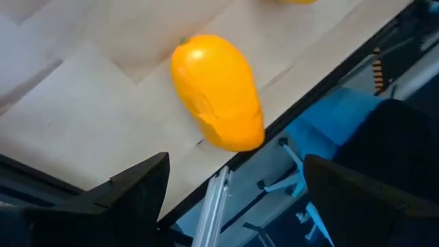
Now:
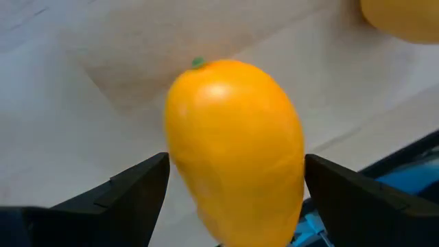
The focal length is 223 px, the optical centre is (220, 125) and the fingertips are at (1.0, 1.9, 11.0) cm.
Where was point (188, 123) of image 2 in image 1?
[185, 74]
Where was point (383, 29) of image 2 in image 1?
[283, 1]
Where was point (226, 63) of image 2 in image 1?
[200, 37]
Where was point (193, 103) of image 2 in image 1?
[186, 63]
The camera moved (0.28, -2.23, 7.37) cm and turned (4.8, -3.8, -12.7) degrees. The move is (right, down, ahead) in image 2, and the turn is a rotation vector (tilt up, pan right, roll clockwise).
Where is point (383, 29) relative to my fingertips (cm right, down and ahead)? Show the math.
Match in image 1: (283, 1)
Lens distortion: small
With the camera's turn undone = (283, 1) rotated by (-4.8, 3.8, 12.7) degrees = (320, 40)
Parallax in x = 320 - 383 = -63 px
Pixels from centre = 320 - 220 = 100 px
Depth = (focal length * move right - pixels from centre * move ahead) / parallax = (223 * 0.28 - 100 * 7.37) / (-63) = (62.44 - 737) / (-63) = -674.56 / (-63) = 10.7 cm
Right of the camera = (x - centre x) * depth / focal length = (383 - 220) * 10.7 / 223 = 7.8 cm
Down from the camera = (y - centre y) * depth / focal length = (29 - 125) * 10.7 / 223 = -4.6 cm
Offset = (right, down, depth) - fingertips = (7.8, -4.6, 10.7) - (1.0, 1.9, 11.0) = (6.8, -6.5, -0.3) cm
Would closing now pinch that exact spot? no
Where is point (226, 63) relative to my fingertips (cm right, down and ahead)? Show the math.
Match in image 1: (200, 37)
Lens distortion: small
With the camera's turn undone = (200, 37) rotated by (-4.8, 3.8, 12.7) degrees = (232, 57)
Parallax in x = 232 - 226 = 6 px, too small to triangulate
Depth by eye ≈ 9.9 cm
Right of the camera = (x - centre x) * depth / focal length = (226 - 220) * 9.9 / 223 = 0.3 cm
Down from the camera = (y - centre y) * depth / focal length = (63 - 125) * 9.9 / 223 = -2.8 cm
Offset = (right, down, depth) - fingertips = (0.3, -2.8, 9.9) - (1.0, 1.9, 11.0) = (-0.7, -4.7, -1.1) cm
Would closing now pinch that exact spot? no
